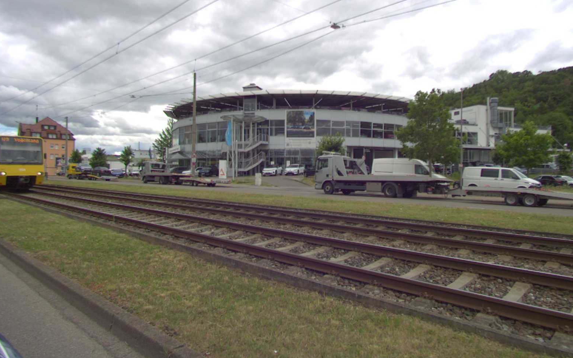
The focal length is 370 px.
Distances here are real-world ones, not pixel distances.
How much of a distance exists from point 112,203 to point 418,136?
63.7ft

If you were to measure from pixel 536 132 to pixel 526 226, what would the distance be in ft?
117

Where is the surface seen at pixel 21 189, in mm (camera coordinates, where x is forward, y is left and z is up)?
(25747, 18183, -672)

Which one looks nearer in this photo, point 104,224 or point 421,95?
point 104,224

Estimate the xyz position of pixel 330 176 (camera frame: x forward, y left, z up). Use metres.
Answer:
(23.69, -2.84, 0.14)

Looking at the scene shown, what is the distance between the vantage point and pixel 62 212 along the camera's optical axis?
12081 millimetres

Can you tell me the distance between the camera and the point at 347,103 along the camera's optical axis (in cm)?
6267

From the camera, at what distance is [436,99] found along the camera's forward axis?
83.0 feet

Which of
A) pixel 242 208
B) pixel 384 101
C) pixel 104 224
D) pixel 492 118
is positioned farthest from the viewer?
pixel 492 118

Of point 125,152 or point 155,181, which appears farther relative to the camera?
point 125,152

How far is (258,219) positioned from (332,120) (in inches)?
1809

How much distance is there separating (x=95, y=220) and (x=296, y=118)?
1786 inches

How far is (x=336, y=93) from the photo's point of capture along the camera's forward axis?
53.6 meters

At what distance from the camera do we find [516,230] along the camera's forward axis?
8.25 m

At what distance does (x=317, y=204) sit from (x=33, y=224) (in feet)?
28.8

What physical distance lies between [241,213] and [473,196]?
38.5 ft

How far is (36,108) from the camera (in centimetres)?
3403

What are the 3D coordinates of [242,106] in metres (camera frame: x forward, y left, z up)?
(56.94, 6.73, 10.96)

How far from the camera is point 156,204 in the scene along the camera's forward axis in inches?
618

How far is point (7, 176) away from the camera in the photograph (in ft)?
77.5

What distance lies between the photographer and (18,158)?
24.9 m

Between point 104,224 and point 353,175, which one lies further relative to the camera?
point 353,175

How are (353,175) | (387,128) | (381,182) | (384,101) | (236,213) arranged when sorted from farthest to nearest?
(387,128) → (384,101) → (353,175) → (381,182) → (236,213)
